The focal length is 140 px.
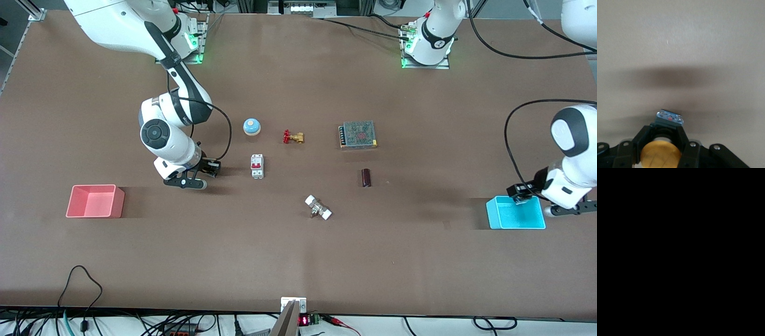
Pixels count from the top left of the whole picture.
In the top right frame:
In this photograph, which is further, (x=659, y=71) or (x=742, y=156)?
(x=742, y=156)

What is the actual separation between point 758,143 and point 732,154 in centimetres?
14.0

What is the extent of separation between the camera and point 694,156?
96mm

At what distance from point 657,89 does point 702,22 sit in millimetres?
104

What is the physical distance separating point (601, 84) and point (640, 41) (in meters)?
0.08

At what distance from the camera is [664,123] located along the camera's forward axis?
0.15m

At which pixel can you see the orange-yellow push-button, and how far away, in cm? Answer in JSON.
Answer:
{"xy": [661, 154], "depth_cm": 10.3}

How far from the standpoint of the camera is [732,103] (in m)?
0.19

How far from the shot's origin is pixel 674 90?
0.19 meters

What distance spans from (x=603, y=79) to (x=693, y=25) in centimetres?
14.2

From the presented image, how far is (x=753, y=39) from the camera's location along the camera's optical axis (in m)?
0.18

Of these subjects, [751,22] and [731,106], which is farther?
[731,106]

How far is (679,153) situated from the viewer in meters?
0.11

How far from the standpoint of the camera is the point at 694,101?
192 millimetres

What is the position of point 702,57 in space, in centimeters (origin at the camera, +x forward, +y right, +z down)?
(18.0, 2.7, -3.5)

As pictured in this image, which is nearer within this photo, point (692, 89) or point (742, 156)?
point (692, 89)

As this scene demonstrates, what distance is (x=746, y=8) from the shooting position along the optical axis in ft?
0.56

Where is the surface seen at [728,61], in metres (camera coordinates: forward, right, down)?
(0.181, 0.062, -0.030)
